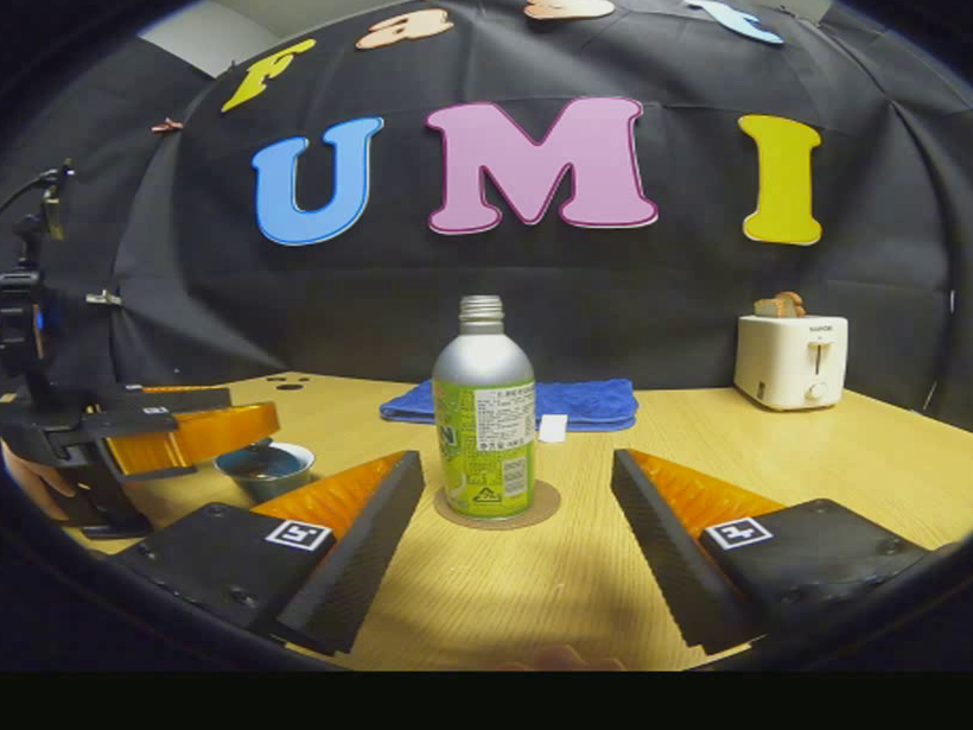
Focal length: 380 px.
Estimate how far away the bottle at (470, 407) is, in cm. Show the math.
Real size ~ 6.6 cm
Opposite edges: (434, 407), (534, 407)
Apparent size = 534 - 434 = 100 px
Depth = focal length * real size / apparent size = 380 * 6.6 / 100 = 25.1 cm
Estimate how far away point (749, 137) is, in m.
0.474
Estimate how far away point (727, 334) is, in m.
0.570
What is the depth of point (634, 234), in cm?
55.9
